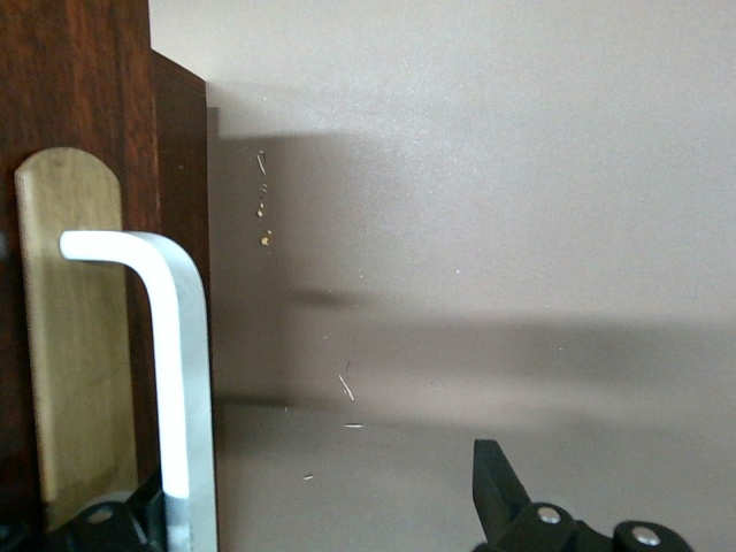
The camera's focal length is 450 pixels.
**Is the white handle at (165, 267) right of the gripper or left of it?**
left

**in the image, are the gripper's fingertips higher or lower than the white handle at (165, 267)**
lower

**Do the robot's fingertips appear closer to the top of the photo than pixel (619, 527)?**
yes

